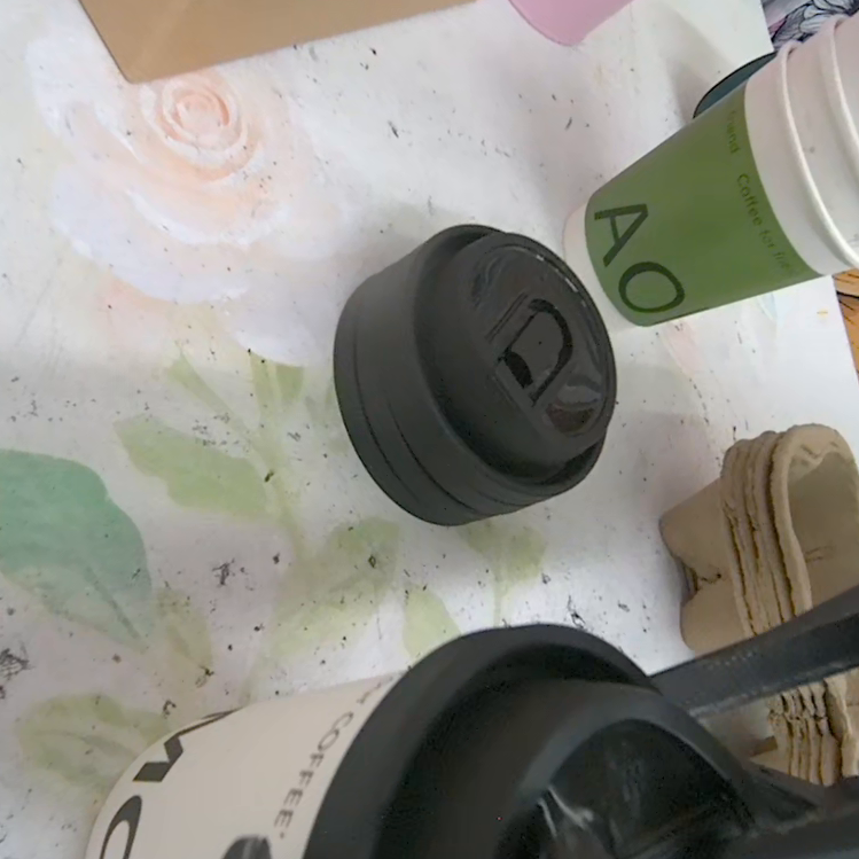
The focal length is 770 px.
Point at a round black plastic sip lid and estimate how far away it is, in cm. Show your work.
Location: (473, 354)
Edges: (425, 243), (523, 506)
Apparent span = sqrt((523 - 425)^2 + (506 - 243)^2) = 281 px
Physical span: about 8.2 cm
Depth = focal length * physical span / apparent span = 770 * 8.2 / 281 = 22.5 cm
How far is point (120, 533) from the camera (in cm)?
19.4
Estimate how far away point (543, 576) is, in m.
0.30
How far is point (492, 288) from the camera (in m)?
0.24
